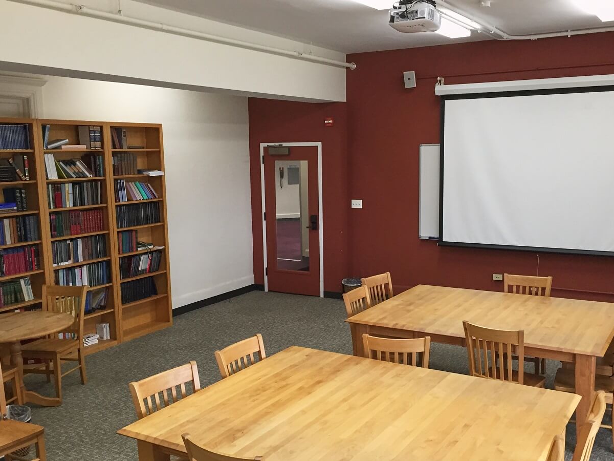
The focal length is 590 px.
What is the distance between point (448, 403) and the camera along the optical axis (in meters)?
2.87

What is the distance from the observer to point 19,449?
4069mm

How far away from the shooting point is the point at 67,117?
20.4 ft

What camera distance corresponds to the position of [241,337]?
6.60 metres

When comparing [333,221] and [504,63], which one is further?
[333,221]

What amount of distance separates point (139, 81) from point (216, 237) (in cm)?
334

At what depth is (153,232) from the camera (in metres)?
7.09

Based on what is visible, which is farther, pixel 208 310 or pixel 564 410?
pixel 208 310

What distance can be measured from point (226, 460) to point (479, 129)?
575cm

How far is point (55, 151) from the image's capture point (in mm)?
5775

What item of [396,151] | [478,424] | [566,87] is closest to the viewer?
[478,424]

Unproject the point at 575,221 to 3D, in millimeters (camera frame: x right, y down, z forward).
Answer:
(3059, -108, 6548)

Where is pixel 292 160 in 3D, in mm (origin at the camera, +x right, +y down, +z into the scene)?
(-197, -999, 8354)

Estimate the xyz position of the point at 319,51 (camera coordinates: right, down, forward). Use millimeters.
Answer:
(160, -2239, 7376)

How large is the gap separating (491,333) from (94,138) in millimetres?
4465

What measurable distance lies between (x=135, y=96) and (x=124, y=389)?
11.3 ft

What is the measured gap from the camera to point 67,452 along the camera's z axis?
4184 mm

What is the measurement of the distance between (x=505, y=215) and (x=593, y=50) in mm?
2057

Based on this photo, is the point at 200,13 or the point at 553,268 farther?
the point at 553,268

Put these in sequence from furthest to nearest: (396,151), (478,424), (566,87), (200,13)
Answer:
(396,151)
(566,87)
(200,13)
(478,424)

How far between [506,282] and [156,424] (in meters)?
3.59

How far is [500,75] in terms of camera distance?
6.88 metres

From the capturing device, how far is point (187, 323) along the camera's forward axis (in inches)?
284
